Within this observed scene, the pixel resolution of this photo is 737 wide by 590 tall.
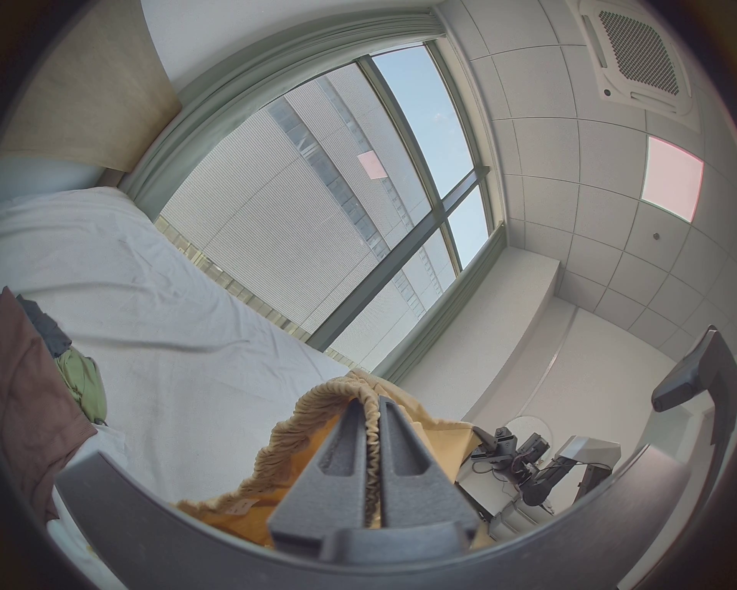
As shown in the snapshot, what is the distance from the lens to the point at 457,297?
6.880 feet

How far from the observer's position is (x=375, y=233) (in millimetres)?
1522

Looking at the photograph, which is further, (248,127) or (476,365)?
(476,365)

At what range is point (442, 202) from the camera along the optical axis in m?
1.701

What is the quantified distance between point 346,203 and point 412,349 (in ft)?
4.880

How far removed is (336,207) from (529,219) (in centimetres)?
222.5

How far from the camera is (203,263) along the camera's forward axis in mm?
885

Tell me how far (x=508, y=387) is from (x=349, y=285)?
227.4cm

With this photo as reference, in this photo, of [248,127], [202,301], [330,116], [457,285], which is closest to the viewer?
[202,301]

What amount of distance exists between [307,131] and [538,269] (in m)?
2.765

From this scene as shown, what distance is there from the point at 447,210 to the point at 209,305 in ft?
6.209

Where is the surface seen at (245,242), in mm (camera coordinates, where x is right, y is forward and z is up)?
(-707, 1018, 306)

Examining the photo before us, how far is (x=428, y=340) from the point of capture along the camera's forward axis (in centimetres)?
207.2

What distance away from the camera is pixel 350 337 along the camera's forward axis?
1652mm

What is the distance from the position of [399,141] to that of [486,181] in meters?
1.349

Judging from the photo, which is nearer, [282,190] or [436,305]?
[282,190]

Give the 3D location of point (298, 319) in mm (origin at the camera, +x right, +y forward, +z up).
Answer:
(-512, 1417, -179)

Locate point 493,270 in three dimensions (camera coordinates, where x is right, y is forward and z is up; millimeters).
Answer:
(1648, 2316, 320)

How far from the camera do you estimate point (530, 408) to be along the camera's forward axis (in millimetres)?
1730

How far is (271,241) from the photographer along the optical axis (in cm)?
111.0

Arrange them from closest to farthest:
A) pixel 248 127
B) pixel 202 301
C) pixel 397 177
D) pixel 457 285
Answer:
pixel 202 301, pixel 248 127, pixel 397 177, pixel 457 285

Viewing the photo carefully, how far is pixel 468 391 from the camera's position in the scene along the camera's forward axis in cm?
170.0

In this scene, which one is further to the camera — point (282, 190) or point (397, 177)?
point (397, 177)
